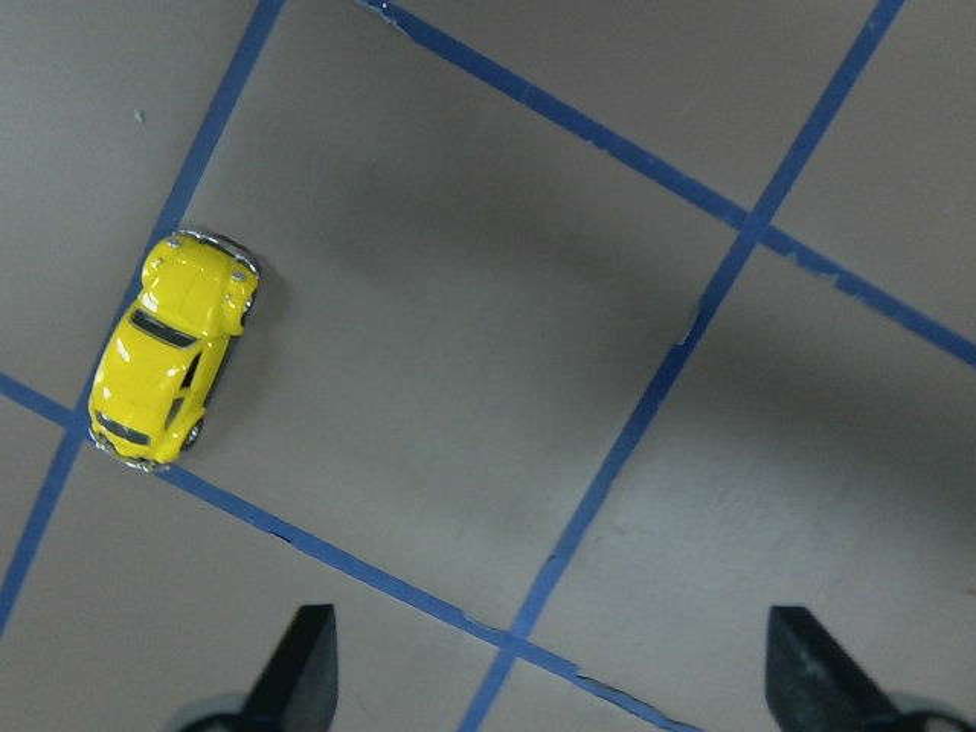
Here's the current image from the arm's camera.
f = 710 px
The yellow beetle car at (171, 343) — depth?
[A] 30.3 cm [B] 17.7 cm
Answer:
A
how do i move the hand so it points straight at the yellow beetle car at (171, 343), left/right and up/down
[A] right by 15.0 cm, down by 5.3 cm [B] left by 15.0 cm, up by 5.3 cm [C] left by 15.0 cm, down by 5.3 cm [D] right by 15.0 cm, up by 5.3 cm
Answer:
B
